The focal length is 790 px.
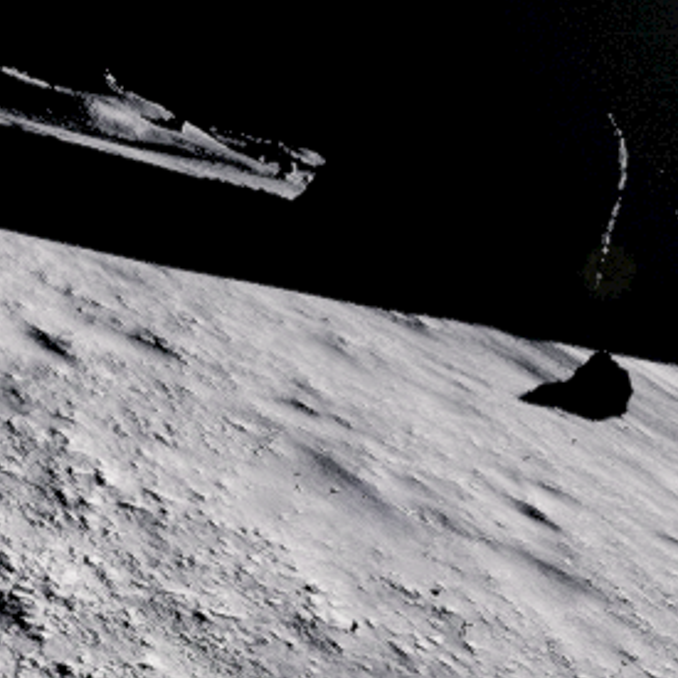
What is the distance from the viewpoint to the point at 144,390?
6.34 m

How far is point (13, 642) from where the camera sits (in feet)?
10.7

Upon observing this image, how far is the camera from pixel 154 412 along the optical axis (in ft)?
19.7

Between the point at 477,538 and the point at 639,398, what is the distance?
1394 centimetres

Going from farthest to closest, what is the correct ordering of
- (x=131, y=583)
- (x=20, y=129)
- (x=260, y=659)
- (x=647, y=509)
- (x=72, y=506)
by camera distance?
(x=20, y=129) > (x=647, y=509) > (x=72, y=506) > (x=131, y=583) > (x=260, y=659)

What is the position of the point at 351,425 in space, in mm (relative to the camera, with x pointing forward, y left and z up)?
(7435, -163, -818)

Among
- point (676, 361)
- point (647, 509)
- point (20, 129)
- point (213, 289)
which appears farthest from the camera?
point (676, 361)

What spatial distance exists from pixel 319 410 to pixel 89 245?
407cm

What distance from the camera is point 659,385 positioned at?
73.2ft

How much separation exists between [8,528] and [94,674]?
1026mm

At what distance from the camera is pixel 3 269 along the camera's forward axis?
783 centimetres

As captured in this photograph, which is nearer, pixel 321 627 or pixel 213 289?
pixel 321 627

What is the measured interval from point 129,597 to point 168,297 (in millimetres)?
5833

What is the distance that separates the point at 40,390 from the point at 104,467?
0.99m

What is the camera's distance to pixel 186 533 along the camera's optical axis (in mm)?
4490

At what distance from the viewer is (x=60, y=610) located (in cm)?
353

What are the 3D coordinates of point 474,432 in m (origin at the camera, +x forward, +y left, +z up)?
(8.88, -1.58, -1.09)

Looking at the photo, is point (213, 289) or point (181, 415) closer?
point (181, 415)

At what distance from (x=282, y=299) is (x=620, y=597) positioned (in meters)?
7.08

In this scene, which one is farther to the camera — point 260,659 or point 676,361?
point 676,361

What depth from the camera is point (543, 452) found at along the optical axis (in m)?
9.23

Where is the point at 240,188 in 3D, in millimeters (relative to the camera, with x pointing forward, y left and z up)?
(26910, 2887, 4760)

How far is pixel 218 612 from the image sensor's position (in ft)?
12.7
